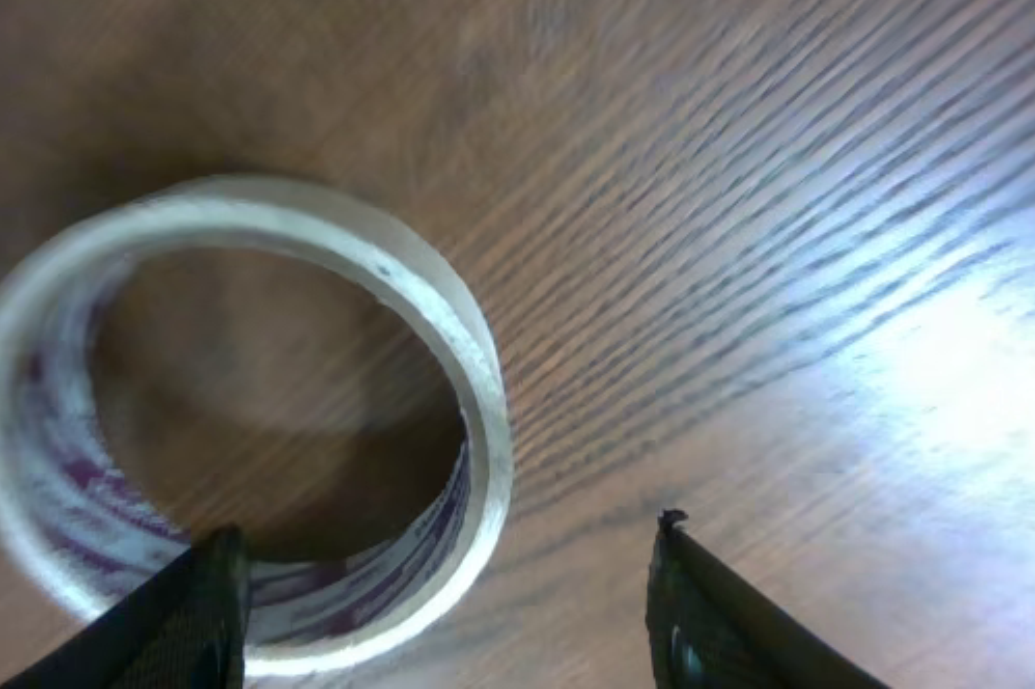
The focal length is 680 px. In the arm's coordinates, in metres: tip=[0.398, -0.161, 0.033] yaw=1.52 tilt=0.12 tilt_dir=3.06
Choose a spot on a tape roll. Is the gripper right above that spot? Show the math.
Tape roll: at (86, 534)
Where the gripper would land: (450, 419)
Gap right in the image ~ -0.069 m
Gap up in the image ~ -0.018 m
Image right, in the arm's axes = (cos(yaw), sin(yaw)) = (cos(1.52), sin(1.52)) = (0.051, 0.999)
Image up, in the arm's axes = (-sin(yaw), cos(yaw)) = (-0.999, 0.051)
Move = gap right * image right + gap up * image up = -0.069 * (0.051, 0.999) + (-0.018) * (-0.999, 0.051) = (0.014, -0.070) m
New position = tip + move = (0.398, -0.161) + (0.014, -0.070) = (0.412, -0.231) m
Length of the move = sqrt(0.014**2 + (-0.070)**2) = 0.071 m
Lined up (within 0.02 m)? 0.071 >= 0.02, so no
